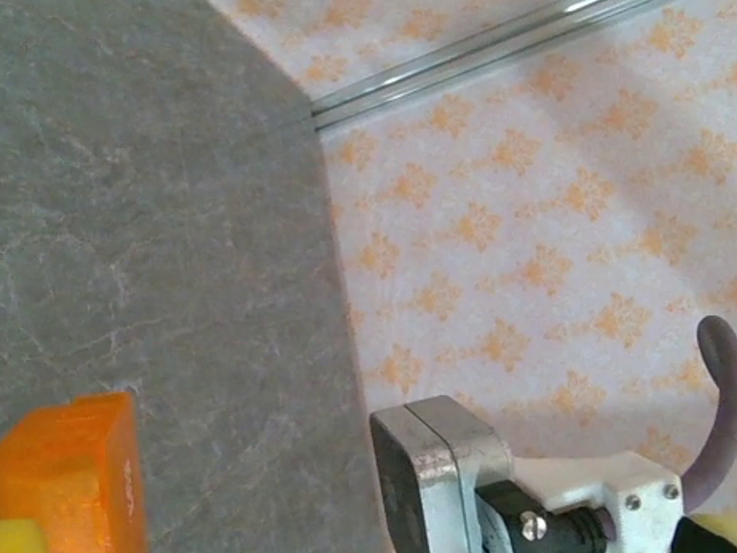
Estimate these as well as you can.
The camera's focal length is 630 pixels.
Between the spot at (626, 96) and the spot at (643, 464), the one closer to the camera is the spot at (643, 464).
The difference in camera distance, the spot at (299, 411) minus the spot at (460, 411), is thirty-nine centimetres.
From the camera's viewpoint, the closer of the spot at (423, 144) and the spot at (555, 493) is the spot at (555, 493).
The distance separating the spot at (544, 483) and the spot at (643, 464) is roughly two centimetres.
The camera depth at the spot at (544, 483) is thirteen centimetres.
